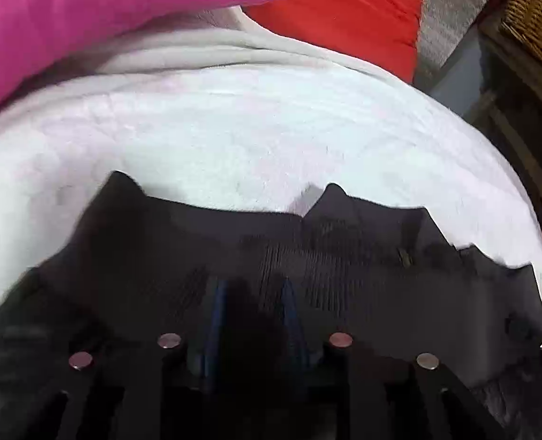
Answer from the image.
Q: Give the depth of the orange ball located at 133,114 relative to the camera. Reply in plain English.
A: No orange ball in view, so I can't say.
Q: Where in the image can you see the white bed cover?
A: 251,122
Q: Distance of the spot at 50,229 relative to the pink pillow located at 60,18? Reply in plain English.
A: It comes to 16.6 centimetres.
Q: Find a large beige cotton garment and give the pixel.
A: I can't see the large beige cotton garment here.
Q: Which is at less depth: the dark knitted garment located at 345,245 or the spot at 314,172? Reply in plain English.
A: The dark knitted garment located at 345,245, I think.
